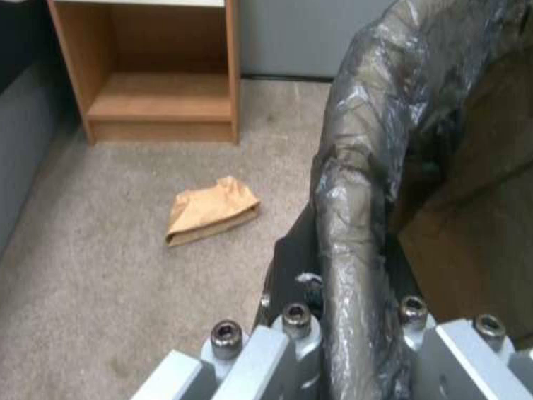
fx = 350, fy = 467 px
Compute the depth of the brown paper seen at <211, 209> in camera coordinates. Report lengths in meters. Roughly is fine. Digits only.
0.71
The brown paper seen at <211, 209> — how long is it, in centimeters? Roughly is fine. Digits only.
18
